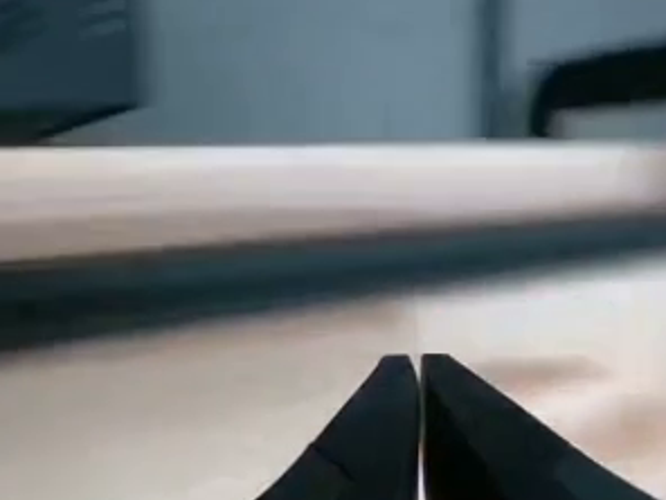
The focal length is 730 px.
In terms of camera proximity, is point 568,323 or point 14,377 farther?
point 568,323

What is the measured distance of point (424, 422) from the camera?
0.09 meters

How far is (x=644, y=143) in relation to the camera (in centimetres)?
29.4

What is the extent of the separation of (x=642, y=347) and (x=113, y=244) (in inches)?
9.05

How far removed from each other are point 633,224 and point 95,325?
0.21m

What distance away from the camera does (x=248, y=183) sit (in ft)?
0.66

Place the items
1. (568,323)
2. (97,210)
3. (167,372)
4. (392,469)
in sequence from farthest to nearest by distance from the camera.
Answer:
(568,323) > (167,372) > (97,210) > (392,469)

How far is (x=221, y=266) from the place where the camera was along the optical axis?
7.67 inches

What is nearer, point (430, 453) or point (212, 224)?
point (430, 453)

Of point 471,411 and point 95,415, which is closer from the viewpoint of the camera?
point 471,411

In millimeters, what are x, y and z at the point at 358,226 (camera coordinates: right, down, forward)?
(8, -7, 217)

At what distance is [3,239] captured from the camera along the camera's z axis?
17.1 cm

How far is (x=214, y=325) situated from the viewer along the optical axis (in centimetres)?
20.2

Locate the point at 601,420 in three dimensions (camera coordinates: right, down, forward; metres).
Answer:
(0.112, 0.071, 0.298)

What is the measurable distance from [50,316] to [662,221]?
0.23 m

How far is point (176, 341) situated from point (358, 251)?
5.9 cm

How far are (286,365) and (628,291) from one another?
6.32 inches

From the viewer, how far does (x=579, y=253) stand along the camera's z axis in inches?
10.70

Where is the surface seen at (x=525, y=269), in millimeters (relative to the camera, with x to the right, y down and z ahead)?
(70, 7, 262)

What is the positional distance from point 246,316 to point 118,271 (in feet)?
0.13

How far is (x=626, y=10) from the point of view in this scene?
115.2 cm

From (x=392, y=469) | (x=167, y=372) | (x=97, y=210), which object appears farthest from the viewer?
(x=167, y=372)

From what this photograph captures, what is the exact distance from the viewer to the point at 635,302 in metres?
0.30
